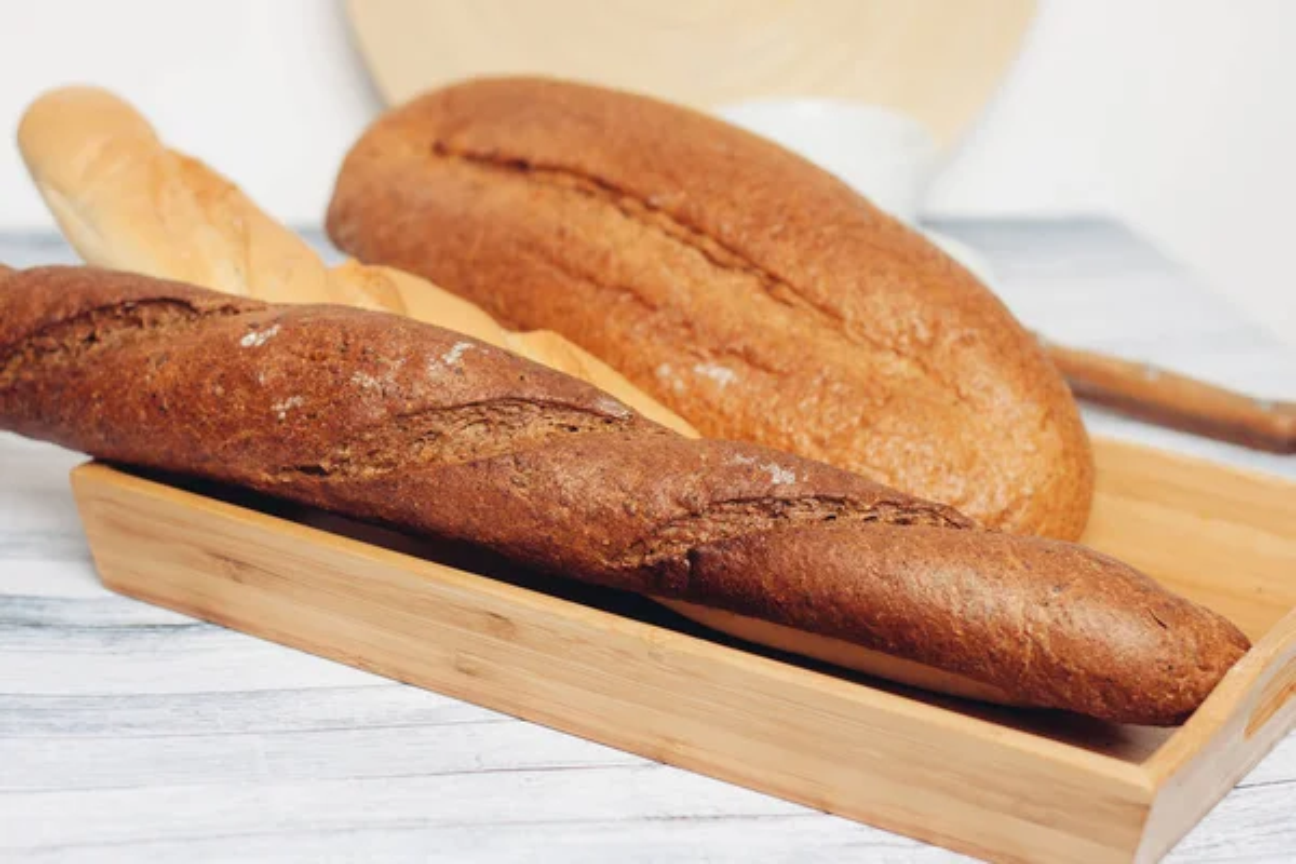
**Question:** distance from the white baguette at x=268, y=262 to the point at x=484, y=281?
**Answer:** 3 inches

**Question:** how far away is the point at x=331, y=713 from the point at x=903, y=186
**Answer:** 17 inches

**Question:** what depth is the white baguette at x=268, y=262 at
**Answer:** 31 inches

